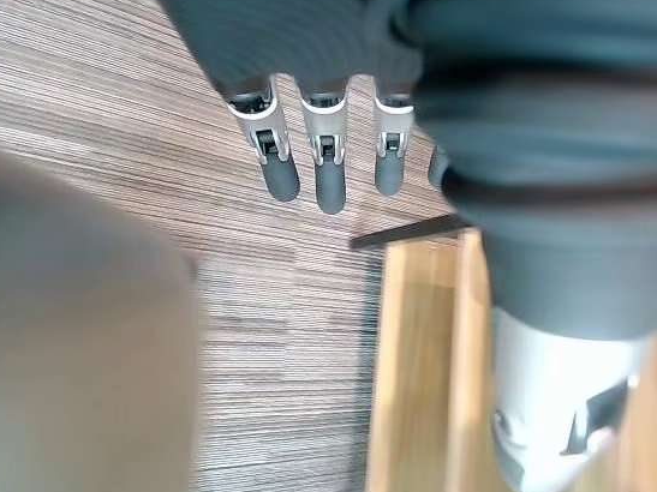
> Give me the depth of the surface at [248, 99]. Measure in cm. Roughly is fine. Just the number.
11
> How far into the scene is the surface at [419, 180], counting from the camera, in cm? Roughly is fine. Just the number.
70
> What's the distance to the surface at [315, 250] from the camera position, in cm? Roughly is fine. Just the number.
59
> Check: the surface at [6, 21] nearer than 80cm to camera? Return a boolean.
true
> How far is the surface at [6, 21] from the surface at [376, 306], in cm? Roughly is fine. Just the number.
63
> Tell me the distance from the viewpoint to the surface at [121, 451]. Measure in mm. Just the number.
164
